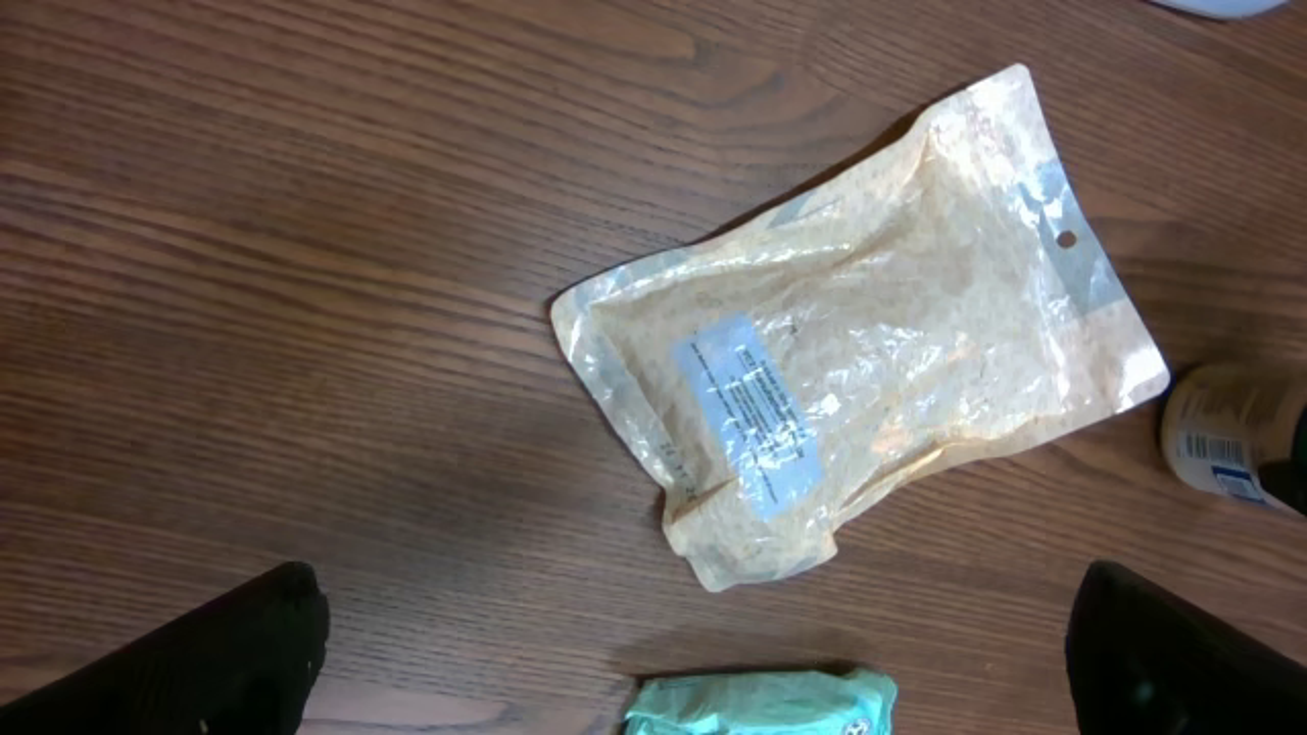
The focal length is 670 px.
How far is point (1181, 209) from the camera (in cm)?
33.2
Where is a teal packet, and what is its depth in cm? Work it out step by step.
Position in the image: (791, 703)
Endpoints: (634, 702), (893, 702)
Size in pixels = 893 - 634 = 259 px
Actual size ≈ 11.3 cm
Depth = focal length · actual size / size in pixels = 670 · 11.3 / 259 = 29.2 cm
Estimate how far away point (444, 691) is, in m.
0.27
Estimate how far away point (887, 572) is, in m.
0.31
